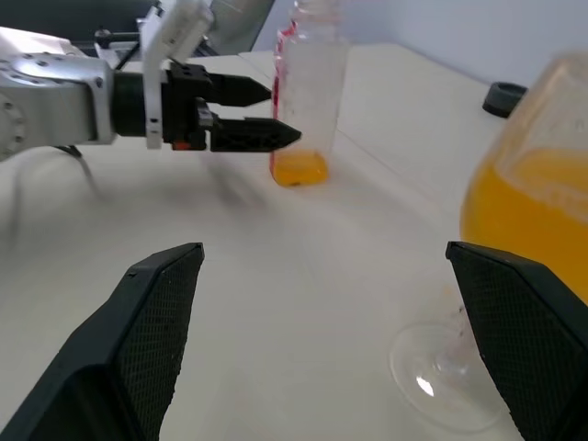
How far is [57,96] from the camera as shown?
0.248 meters

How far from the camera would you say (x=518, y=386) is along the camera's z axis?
0.072 metres

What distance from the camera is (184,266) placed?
0.289 ft

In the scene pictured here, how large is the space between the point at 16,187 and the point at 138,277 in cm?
34.7

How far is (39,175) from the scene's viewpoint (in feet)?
1.157

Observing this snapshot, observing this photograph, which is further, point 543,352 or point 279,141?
point 279,141

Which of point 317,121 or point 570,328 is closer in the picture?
point 570,328

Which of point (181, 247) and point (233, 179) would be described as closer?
point (181, 247)

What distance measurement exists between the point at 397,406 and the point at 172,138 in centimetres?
25.4

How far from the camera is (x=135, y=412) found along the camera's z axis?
6.2 cm

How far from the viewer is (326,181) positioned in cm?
39.8

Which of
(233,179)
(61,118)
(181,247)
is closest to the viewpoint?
(181,247)

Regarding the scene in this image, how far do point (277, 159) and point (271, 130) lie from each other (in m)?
0.058

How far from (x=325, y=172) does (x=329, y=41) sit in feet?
0.437

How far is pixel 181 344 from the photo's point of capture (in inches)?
3.39

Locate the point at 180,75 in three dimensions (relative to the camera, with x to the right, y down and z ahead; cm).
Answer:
(-8.2, -10.9, 27.4)

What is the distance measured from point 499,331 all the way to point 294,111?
29.1 cm

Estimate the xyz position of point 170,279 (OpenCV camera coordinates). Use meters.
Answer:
(-0.026, 0.013, 0.079)

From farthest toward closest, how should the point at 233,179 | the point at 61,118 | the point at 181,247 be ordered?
the point at 233,179
the point at 61,118
the point at 181,247

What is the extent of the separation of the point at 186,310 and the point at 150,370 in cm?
2.3

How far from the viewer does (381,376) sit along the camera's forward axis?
232 mm

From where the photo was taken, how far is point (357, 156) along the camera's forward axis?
0.447m

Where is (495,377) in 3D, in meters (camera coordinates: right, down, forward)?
(0.046, 0.036, 0.080)
